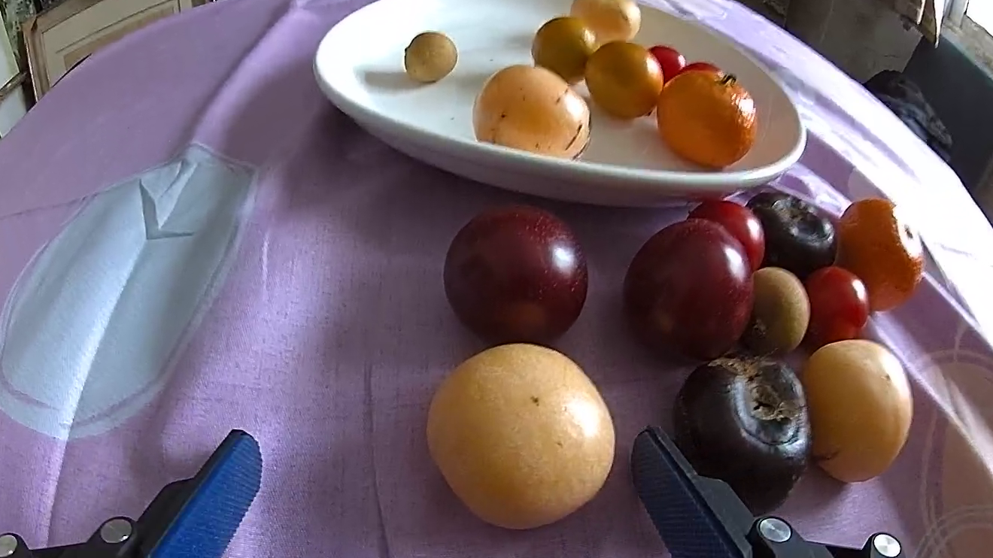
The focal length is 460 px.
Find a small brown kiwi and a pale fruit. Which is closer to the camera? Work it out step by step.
Small brown kiwi: pixel (777, 324), depth ≈ 11.8 cm
Pale fruit: pixel (518, 423), depth ≈ 9.2 cm
Depths: 9.2 < 11.8
Closer to the camera: pale fruit
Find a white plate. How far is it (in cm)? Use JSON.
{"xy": [493, 19], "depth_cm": 27.9}
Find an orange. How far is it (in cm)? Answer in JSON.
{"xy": [623, 73], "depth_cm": 18.2}
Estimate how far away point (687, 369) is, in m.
0.130
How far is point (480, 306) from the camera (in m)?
0.119
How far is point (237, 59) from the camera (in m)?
0.301
